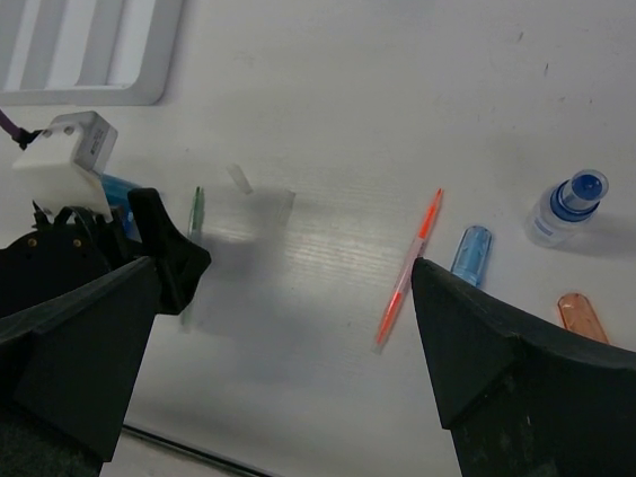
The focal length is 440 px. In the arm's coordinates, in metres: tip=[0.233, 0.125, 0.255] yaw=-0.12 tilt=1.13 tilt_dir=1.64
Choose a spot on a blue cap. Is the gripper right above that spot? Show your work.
Blue cap: pixel (568, 209)
Where the gripper would land: (400, 296)
Offset right in the image ≈ 0.111 m
Offset up in the image ≈ 0.043 m
Image right, in the arm's axes = (cos(yaw), sin(yaw)) = (cos(-0.12), sin(-0.12)) = (0.993, -0.120)
Image up, in the arm's axes = (-sin(yaw), cos(yaw)) = (0.120, 0.993)
Move = offset right · image right + offset up · image up = 0.111 · (0.993, -0.120) + 0.043 · (0.120, 0.993) = (0.115, 0.029) m
Goal = tip + move = (0.233, 0.125) + (0.115, 0.029) = (0.348, 0.154) m
Distance to move = √(0.115² + 0.029²) = 0.119 m
Lined up (within 0.02 m)? 0.119 ≥ 0.02, so no
